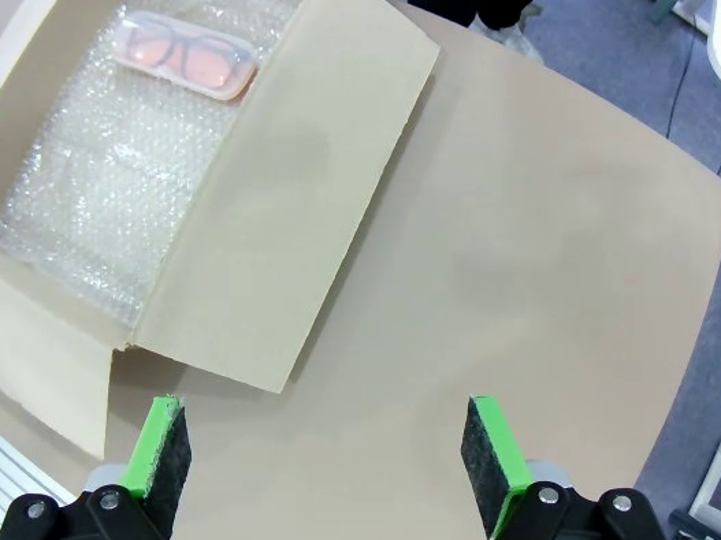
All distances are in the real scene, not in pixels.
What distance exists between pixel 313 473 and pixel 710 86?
1.739 metres

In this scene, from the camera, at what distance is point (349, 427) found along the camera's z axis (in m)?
0.405

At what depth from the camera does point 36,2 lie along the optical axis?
0.394 m

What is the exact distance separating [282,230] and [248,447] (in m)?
0.193

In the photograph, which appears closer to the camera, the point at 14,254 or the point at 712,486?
the point at 14,254

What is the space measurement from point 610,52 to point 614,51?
0.019 m

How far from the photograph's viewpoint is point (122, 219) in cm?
42.3

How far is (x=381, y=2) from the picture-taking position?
38.2cm

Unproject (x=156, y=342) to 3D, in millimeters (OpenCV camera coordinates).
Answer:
(-144, 51, 327)

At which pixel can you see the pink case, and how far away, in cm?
[186, 60], 42.1 cm

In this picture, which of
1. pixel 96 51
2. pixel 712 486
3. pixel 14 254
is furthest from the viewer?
pixel 712 486

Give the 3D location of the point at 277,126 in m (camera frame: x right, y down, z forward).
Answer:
(-0.061, -0.105, 0.350)

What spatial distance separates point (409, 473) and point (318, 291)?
0.174 metres

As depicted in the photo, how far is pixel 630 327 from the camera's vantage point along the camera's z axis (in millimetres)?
405

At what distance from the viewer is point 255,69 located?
416mm

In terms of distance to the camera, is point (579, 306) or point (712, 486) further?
point (712, 486)

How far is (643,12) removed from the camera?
135.8cm

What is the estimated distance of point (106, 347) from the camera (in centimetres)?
31.3
